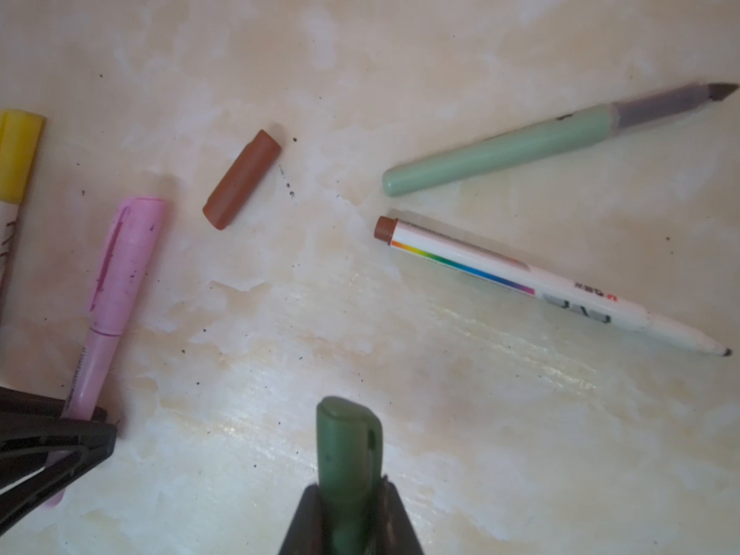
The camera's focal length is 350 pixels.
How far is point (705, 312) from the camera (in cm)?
12.8
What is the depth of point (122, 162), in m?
0.17
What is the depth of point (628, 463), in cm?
13.5
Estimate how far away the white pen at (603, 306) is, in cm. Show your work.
Physical size: about 13.3 cm
Endpoints: (376, 226), (731, 352)
Size in pixels = sqrt((731 - 376)^2 + (352 - 226)^2) = 377 px
Distance from the camera = focal length * physical size / size in pixels = 350 * 13.3 / 377 = 12.3 cm
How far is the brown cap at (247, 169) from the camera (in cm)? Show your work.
Physical size: about 4.1 cm
Endpoints: (211, 222), (271, 137)
Size in pixels = sqrt((271 - 211)^2 + (222 - 137)^2) = 104 px
Distance from the camera = focal length * physical size / size in pixels = 350 * 4.1 / 104 = 13.8 cm
